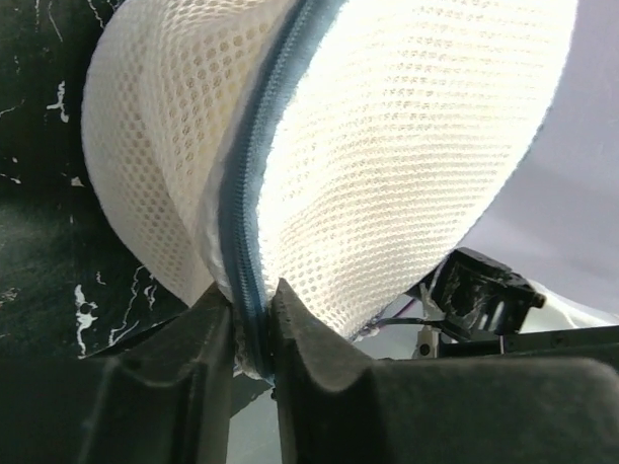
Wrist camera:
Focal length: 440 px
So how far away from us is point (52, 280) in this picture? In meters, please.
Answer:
I'd estimate 0.189 meters.
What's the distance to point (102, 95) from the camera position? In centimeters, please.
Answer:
Roughly 14.6 centimeters.
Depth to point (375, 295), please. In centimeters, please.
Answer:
It's about 18.4 centimeters away.
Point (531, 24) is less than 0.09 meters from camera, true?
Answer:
no
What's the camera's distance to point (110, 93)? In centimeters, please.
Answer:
That's 14.3 centimeters.
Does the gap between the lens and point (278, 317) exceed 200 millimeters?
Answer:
no
